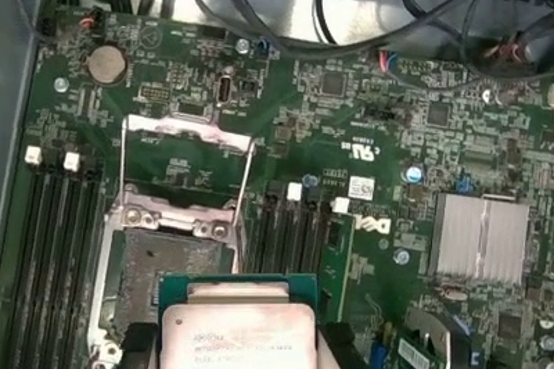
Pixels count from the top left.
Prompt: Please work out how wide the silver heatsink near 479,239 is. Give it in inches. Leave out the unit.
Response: 1.9

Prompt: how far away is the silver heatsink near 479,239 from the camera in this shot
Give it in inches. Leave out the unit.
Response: 11.0

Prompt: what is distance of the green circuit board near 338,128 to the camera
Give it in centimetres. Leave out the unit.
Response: 29.6

